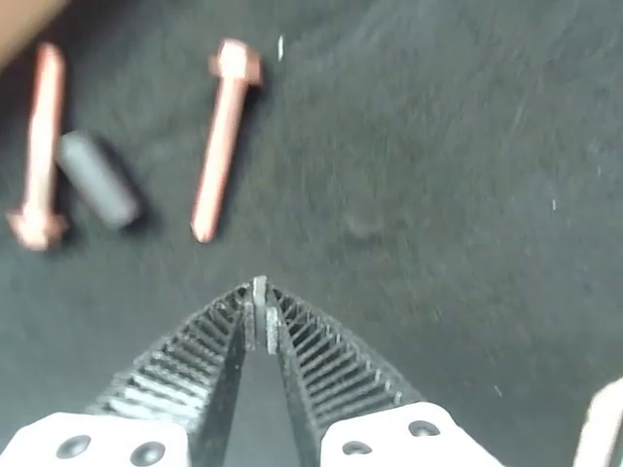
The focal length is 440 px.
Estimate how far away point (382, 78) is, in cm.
17.0
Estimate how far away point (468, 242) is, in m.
0.183
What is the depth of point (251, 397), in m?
0.198
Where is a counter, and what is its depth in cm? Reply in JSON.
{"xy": [438, 195], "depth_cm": 17.9}
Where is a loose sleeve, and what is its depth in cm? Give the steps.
Pixel: (98, 179)
Endpoints: (64, 134), (131, 222)
Size in the image = sqrt((131 - 64)^2 + (222 - 134)^2) = 111 px
Actual size ≈ 4.2 cm
Depth = focal length * actual size / size in the image = 440 * 4.2 / 111 = 16.6 cm
